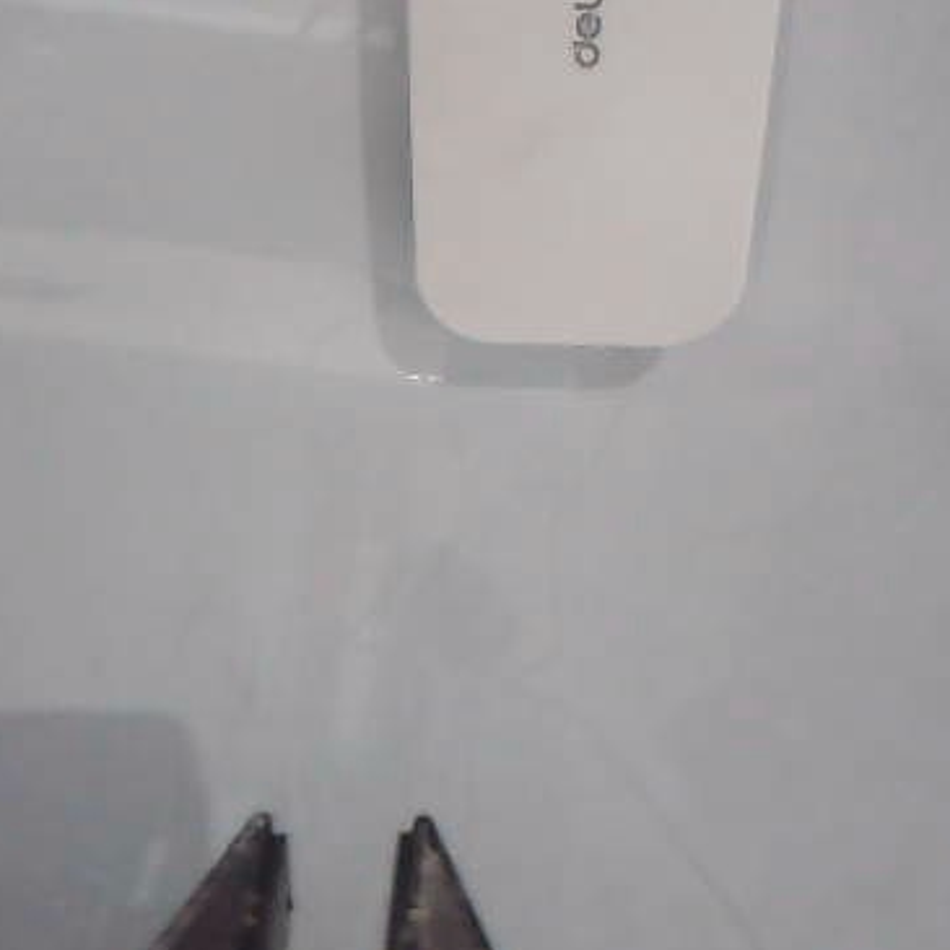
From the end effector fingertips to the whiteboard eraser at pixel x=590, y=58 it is 142 mm.
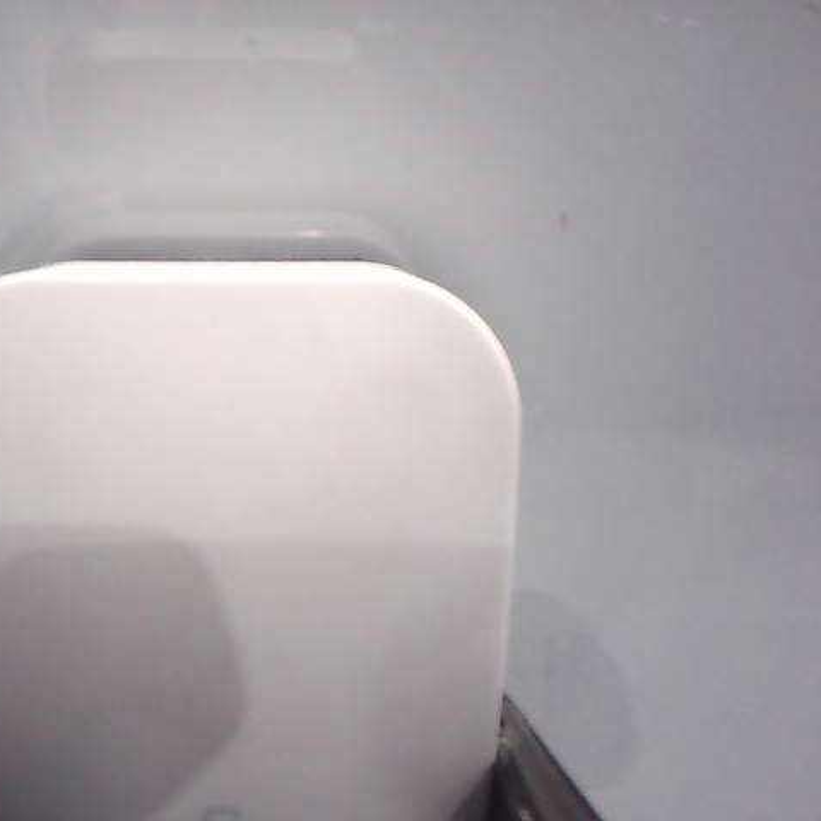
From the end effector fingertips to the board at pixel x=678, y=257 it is 81 mm.
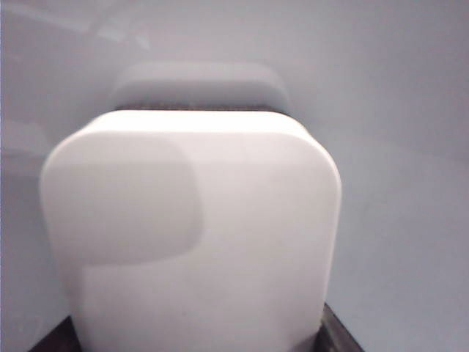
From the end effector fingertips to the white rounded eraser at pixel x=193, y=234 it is 36 mm.
